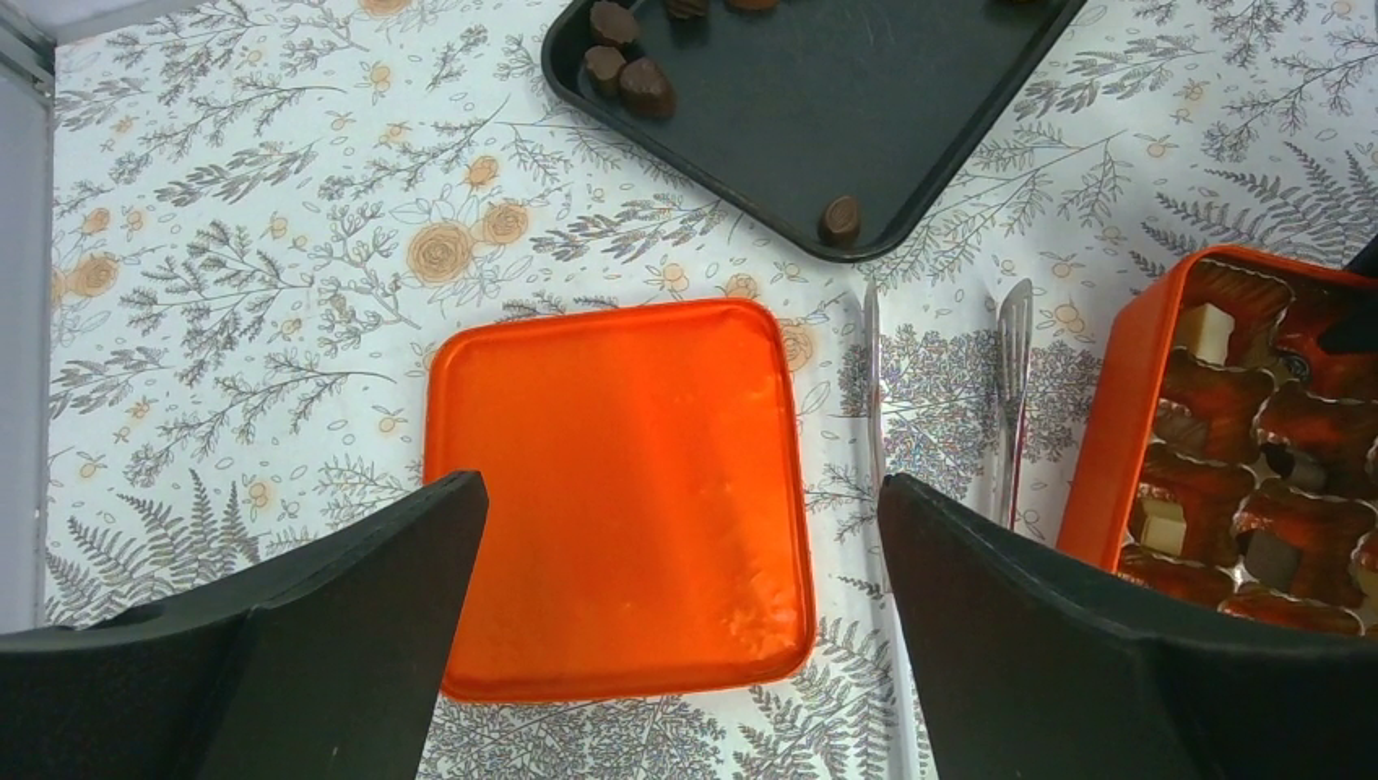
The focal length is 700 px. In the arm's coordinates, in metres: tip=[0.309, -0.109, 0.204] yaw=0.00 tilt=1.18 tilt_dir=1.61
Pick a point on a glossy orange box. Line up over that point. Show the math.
Glossy orange box: pixel (1102, 496)
Going straight down, the gripper lands at: (733, 559)
Error right in the image ≈ 0.157 m
Error up in the image ≈ 0.021 m
Image right, in the arm's axes = (cos(yaw), sin(yaw)) = (cos(0.00), sin(0.00)) = (1.000, 0.000)
Image up, in the arm's axes = (-sin(yaw), cos(yaw)) = (0.000, 1.000)
Move = error right · image right + error up · image up = 0.157 · (1.000, 0.000) + 0.021 · (0.000, 1.000) = (0.157, 0.021) m
Target = tip + move = (0.309, -0.109) + (0.157, 0.021) = (0.466, -0.088) m
Distance to move = √(0.157² + 0.021²) = 0.158 m
Lined up before the move (within 0.02 m)? 0.158 ≥ 0.02, so no
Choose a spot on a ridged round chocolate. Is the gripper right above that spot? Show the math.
Ridged round chocolate: pixel (647, 93)
Going straight down, the gripper lands at: (733, 559)
Error right in the image ≈ -0.044 m
Error up in the image ≈ 0.258 m
Image right, in the arm's axes = (cos(yaw), sin(yaw)) = (cos(0.00), sin(0.00)) = (1.000, 0.000)
Image up, in the arm's axes = (-sin(yaw), cos(yaw)) = (0.000, 1.000)
Move = error right · image right + error up · image up = -0.044 · (1.000, 0.000) + 0.258 · (0.000, 1.000) = (-0.044, 0.258) m
Target = tip + move = (0.309, -0.109) + (-0.044, 0.258) = (0.265, 0.149) m
Distance to move = √((-0.044)² + 0.258²) = 0.262 m
Lined up (within 0.02 m)? 0.262 ≥ 0.02, so no
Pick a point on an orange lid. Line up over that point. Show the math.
Orange lid: pixel (615, 413)
Going straight down, the gripper lands at: (733, 559)
Error right in the image ≈ -0.060 m
Error up in the image ≈ 0.074 m
Image right, in the arm's axes = (cos(yaw), sin(yaw)) = (cos(0.00), sin(0.00)) = (1.000, 0.000)
Image up, in the arm's axes = (-sin(yaw), cos(yaw)) = (0.000, 1.000)
Move = error right · image right + error up · image up = -0.060 · (1.000, 0.000) + 0.074 · (0.000, 1.000) = (-0.060, 0.074) m
Target = tip + move = (0.309, -0.109) + (-0.060, 0.074) = (0.249, -0.035) m
Distance to move = √((-0.060)² + 0.074²) = 0.095 m
Lined up before the move (within 0.02 m)? 0.095 ≥ 0.02, so no
